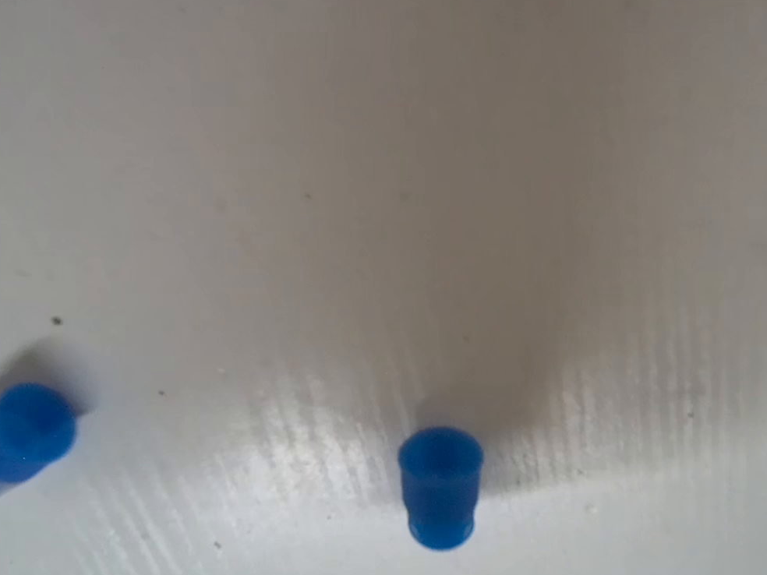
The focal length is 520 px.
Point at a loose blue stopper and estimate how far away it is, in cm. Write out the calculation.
Location: (440, 485)
Endpoints: (440, 427), (440, 550)
Apparent size = 550 - 427 = 123 px
Actual size ≈ 2.6 cm
Distance = focal length * actual size / apparent size = 520 * 2.6 / 123 = 11.0 cm
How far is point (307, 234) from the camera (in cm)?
10.1
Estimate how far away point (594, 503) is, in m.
0.119
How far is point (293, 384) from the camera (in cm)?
11.1
